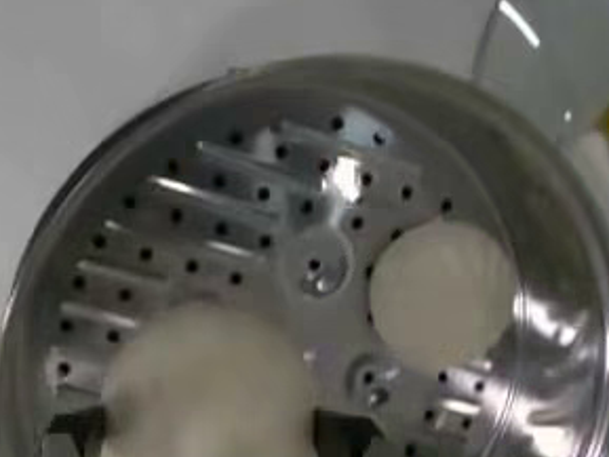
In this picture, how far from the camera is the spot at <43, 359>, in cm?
33.1 centimetres

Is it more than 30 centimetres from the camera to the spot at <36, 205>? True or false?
True

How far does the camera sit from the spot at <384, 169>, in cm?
38.2 centimetres

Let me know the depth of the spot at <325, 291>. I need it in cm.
37.8 centimetres

